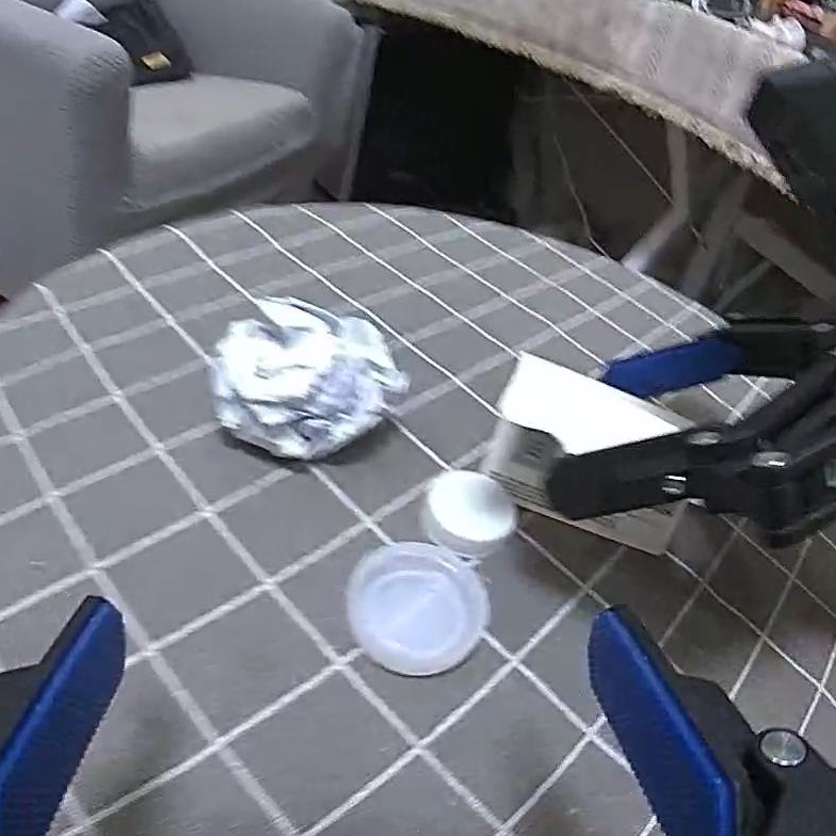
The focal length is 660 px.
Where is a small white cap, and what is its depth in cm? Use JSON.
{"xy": [470, 516], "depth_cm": 20.6}
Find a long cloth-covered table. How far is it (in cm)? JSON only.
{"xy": [625, 23], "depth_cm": 80.6}
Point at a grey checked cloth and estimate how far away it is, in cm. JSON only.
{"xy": [252, 791], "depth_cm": 14.0}
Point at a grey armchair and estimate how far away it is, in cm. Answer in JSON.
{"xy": [102, 109], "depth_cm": 66.5}
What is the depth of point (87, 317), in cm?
26.3
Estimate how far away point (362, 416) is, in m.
0.217
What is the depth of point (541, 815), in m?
0.144
